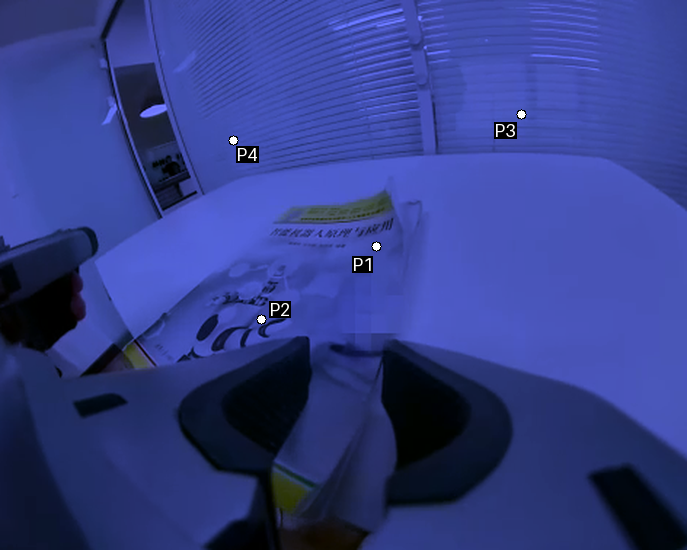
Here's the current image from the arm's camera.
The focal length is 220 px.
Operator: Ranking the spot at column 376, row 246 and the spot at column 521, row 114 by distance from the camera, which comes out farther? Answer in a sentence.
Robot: The spot at column 521, row 114 lies farther out.
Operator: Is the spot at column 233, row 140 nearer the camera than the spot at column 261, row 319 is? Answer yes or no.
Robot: No.
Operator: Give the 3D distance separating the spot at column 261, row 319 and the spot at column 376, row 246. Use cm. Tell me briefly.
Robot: roughly 11.0cm
